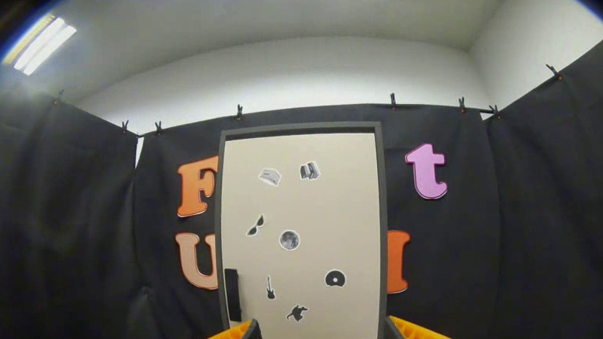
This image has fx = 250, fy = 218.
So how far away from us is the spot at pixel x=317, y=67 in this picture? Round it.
About 168 centimeters
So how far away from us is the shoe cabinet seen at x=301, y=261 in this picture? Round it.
About 39 centimeters
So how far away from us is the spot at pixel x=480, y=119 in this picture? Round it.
About 108 centimeters
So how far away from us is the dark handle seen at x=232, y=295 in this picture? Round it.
About 38 centimeters
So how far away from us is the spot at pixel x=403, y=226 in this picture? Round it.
About 99 centimeters
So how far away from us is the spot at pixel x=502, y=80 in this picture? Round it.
About 123 centimeters
